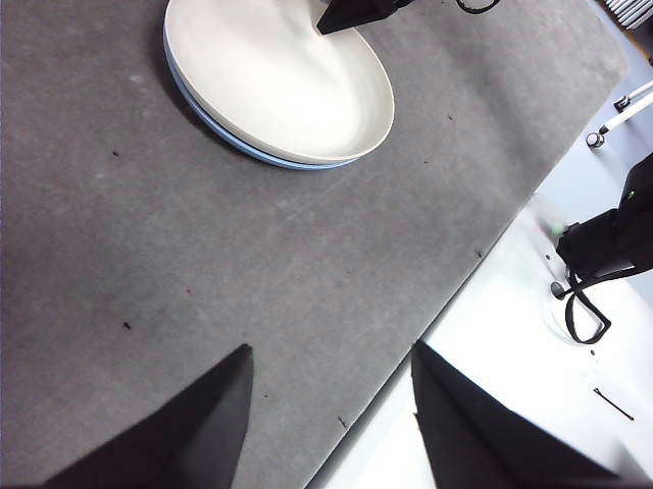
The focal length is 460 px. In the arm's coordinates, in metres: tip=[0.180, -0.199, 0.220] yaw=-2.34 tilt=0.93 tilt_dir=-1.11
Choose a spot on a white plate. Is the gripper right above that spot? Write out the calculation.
White plate: pixel (274, 70)
Where the gripper would land: (205, 436)
Error right in the picture ≈ 0.020 m
Error up in the picture ≈ 0.303 m
Picture right, in the arm's axes = (cos(yaw), sin(yaw)) = (cos(-2.34), sin(-2.34)) = (-0.696, -0.718)
Picture up, in the arm's axes = (-sin(yaw), cos(yaw)) = (0.718, -0.696)
Move = error right × picture right + error up × picture up = 0.020 × (-0.696, -0.718) + 0.303 × (0.718, -0.696) = (0.204, -0.225) m
Target = tip + move = (0.180, -0.199) + (0.204, -0.225) = (0.384, -0.424) m
Distance to move = √(0.204² + (-0.225)²) = 0.304 m
Lined up (within 0.02 m)? 0.304 ≥ 0.02, so no
